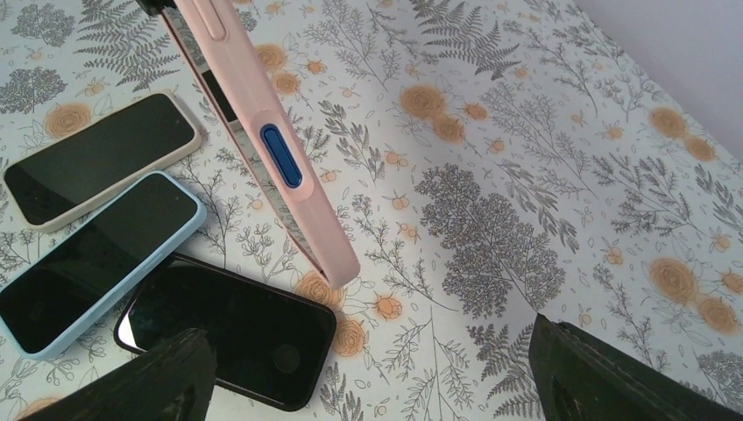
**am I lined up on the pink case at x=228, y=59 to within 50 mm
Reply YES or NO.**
NO

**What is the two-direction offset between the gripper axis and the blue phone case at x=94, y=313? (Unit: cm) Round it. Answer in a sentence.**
To line the gripper up with the blue phone case at x=94, y=313 in its own frame, it should move 20 cm left and 10 cm down.

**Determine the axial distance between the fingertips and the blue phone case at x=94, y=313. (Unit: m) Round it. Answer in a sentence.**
Along where the gripper points, the separation between its tips and the blue phone case at x=94, y=313 is 0.13 m.

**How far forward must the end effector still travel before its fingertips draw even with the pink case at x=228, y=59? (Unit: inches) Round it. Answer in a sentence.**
Along the tool axis, the pink case at x=228, y=59 sits beyond the tool tip by 1 in.

